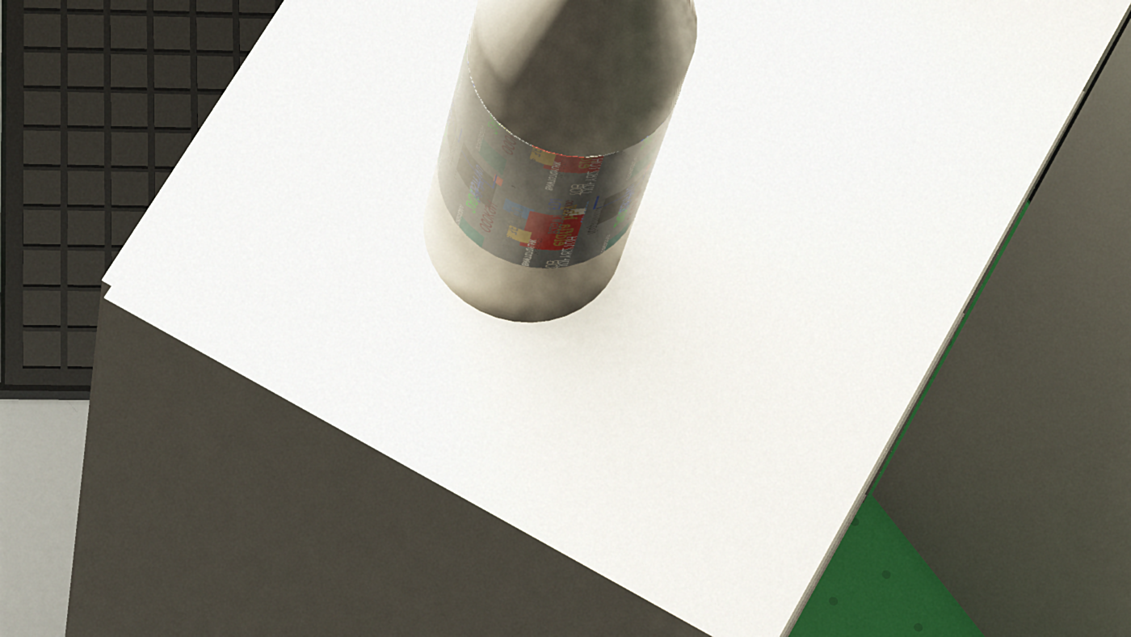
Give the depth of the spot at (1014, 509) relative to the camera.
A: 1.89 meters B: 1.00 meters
A
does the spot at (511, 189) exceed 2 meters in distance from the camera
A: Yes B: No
B
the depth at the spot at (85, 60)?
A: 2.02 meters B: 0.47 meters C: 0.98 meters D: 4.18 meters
A
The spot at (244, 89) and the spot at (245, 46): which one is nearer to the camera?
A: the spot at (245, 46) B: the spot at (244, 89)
B
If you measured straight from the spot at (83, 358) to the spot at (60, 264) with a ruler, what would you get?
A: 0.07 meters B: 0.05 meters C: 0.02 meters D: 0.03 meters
B
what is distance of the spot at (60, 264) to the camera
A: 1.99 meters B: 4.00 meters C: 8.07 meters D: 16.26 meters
A
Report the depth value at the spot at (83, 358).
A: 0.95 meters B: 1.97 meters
B
